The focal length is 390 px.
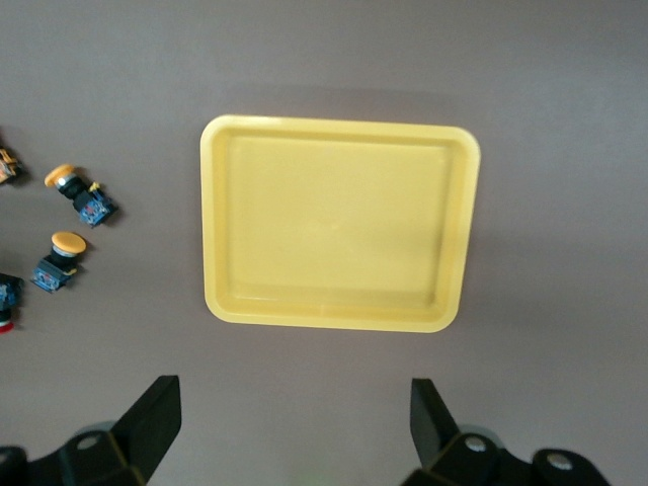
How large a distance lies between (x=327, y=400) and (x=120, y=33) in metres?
0.556

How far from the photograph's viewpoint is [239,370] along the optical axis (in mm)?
575

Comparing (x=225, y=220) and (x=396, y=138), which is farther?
(x=225, y=220)

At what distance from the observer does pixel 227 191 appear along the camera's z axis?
506 mm

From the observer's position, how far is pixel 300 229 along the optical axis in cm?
51.9

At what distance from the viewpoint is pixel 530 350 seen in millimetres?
558

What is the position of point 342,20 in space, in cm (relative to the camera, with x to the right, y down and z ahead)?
(1.9, -26.1, 45.3)

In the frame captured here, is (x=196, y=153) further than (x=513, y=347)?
No

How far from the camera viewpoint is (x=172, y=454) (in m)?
0.615

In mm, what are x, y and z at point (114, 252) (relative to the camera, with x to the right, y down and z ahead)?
(-289, 11, 531)

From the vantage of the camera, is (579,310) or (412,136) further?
(579,310)

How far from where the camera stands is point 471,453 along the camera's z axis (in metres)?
0.101

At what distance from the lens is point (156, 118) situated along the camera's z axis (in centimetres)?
48.5

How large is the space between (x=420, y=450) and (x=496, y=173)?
435 millimetres

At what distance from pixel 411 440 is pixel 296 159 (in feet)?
1.496

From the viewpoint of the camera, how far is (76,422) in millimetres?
603

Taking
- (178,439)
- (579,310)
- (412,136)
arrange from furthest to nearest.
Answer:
(178,439)
(579,310)
(412,136)

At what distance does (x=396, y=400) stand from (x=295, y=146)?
0.394m

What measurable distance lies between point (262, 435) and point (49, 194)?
45.9cm

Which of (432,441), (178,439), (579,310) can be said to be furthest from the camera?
(178,439)

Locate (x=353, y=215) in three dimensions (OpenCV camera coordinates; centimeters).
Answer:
(3.6, -3.8, 51.2)

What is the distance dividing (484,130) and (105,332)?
58.6 centimetres

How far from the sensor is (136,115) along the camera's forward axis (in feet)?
1.588
